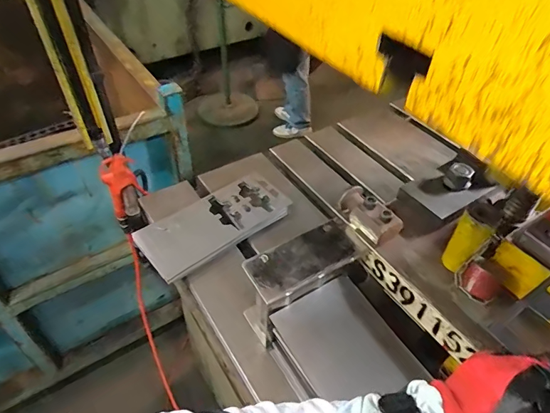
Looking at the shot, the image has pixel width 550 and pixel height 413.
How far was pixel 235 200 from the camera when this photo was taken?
30.83 inches

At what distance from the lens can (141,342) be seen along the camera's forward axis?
1.571 metres

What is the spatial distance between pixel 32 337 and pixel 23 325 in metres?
0.072

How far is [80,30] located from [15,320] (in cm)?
92.6

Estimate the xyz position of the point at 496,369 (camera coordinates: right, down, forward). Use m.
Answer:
(0.178, 0.132, 0.325)

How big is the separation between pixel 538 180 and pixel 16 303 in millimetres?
1276

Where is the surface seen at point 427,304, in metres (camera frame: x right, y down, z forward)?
(0.193, 0.123, 0.507)

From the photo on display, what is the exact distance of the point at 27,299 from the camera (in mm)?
1129

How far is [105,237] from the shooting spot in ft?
3.874

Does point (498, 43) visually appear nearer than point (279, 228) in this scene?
Yes

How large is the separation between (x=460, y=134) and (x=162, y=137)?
0.912 metres

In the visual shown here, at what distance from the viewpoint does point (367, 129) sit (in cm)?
100.7

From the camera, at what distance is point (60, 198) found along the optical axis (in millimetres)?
1015

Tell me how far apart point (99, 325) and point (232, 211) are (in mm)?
977

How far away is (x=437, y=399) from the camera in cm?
31.1

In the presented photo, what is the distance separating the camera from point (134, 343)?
5.072ft

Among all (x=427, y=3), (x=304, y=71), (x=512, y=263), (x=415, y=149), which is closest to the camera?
(x=427, y=3)

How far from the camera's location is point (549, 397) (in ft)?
1.100

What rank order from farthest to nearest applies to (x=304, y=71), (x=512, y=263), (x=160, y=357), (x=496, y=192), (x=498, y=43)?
1. (x=304, y=71)
2. (x=160, y=357)
3. (x=496, y=192)
4. (x=512, y=263)
5. (x=498, y=43)

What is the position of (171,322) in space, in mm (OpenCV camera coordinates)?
(-417, 467, 1618)

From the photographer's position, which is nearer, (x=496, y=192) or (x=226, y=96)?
(x=496, y=192)

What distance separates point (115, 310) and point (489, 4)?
4.988 feet
